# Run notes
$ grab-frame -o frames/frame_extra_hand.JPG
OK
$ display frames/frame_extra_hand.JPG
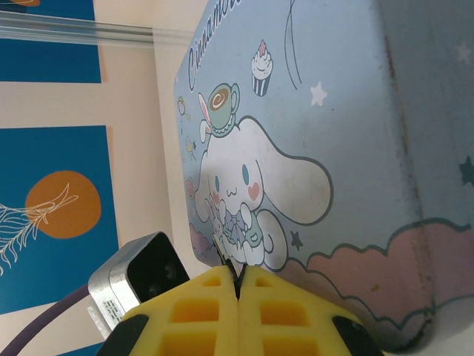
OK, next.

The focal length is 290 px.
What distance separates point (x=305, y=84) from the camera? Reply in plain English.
The depth is 3 inches.

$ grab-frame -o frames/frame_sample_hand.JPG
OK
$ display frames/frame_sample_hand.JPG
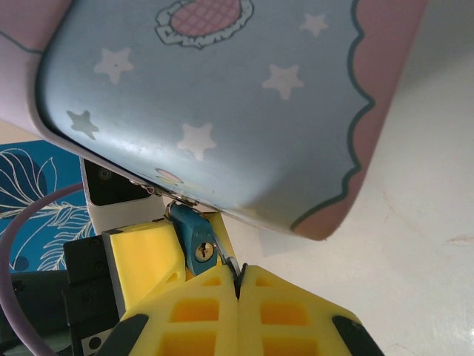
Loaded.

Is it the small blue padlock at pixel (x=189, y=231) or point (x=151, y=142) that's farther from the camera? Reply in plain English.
That's the small blue padlock at pixel (x=189, y=231).

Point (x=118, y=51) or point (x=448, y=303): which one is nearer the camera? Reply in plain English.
Point (x=118, y=51) is closer to the camera.

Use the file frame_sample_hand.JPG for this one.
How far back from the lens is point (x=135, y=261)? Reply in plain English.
I'd say 5 inches.

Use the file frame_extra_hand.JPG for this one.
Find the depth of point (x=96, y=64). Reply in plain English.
I'd estimate 29 inches.

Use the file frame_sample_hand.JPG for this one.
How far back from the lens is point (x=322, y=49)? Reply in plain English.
It's roughly 2 inches from the lens.

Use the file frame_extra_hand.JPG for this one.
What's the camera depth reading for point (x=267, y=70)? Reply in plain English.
4 inches.

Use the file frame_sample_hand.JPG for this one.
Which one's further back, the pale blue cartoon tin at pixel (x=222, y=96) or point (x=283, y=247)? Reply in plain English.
Point (x=283, y=247) is the more distant one.

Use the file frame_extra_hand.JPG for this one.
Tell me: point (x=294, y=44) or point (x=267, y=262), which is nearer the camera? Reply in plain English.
Point (x=294, y=44) is closest.

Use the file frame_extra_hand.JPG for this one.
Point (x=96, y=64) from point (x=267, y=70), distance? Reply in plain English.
Roughly 31 inches.

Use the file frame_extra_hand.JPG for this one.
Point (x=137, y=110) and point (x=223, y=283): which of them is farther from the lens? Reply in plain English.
That's point (x=137, y=110).

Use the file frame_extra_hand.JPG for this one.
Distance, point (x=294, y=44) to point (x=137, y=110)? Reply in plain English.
They're about 30 inches apart.

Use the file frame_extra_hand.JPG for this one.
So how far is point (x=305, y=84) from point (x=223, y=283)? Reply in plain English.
About 2 inches, straight-line.

